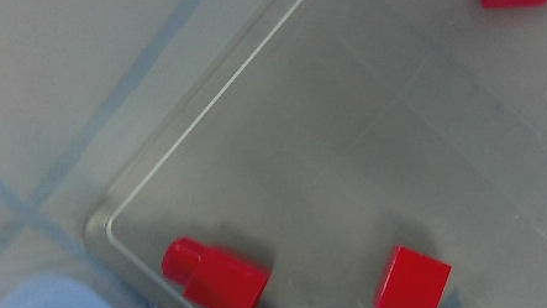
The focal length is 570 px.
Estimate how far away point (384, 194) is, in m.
0.345
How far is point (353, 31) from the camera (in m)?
0.342
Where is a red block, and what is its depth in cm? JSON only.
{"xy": [220, 280], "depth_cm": 31.2}
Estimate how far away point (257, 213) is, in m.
0.345
